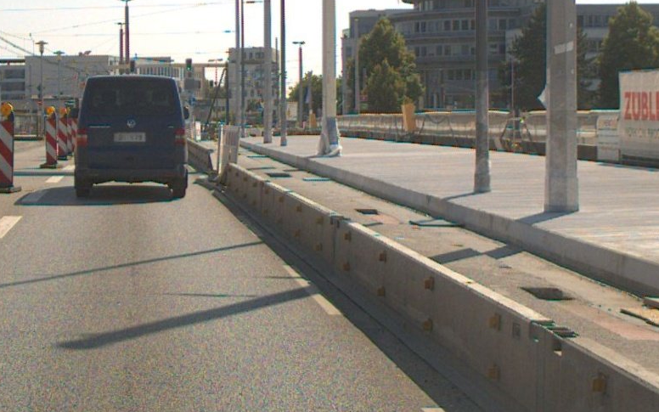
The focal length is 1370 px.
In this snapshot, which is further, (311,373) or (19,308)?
(19,308)

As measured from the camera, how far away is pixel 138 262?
13077mm

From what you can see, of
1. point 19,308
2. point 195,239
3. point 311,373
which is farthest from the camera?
point 195,239

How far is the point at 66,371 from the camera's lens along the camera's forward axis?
7747mm

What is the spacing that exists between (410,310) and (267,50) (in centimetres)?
5036

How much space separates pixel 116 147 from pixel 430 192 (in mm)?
4902

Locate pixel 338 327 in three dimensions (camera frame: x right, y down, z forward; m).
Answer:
(0.05, 0.79, 9.55)

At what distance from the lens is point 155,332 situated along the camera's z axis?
9058 millimetres

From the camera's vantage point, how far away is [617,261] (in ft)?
44.1

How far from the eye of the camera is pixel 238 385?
24.4 ft

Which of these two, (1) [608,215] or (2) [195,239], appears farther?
(1) [608,215]

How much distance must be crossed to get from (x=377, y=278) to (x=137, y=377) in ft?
10.6

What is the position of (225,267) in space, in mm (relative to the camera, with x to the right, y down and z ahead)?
(-973, 546, 12928)

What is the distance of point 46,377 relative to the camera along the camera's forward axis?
7583 millimetres

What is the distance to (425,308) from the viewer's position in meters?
8.96

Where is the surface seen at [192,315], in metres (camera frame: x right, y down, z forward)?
(-0.98, 0.74, 9.83)

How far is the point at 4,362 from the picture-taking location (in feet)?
26.1

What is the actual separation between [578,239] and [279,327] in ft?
19.2

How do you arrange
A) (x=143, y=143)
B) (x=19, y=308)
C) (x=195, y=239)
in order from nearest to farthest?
(x=19, y=308) → (x=195, y=239) → (x=143, y=143)

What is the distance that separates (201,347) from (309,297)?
242cm

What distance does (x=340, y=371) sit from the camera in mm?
7990

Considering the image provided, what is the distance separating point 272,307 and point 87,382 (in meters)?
2.90
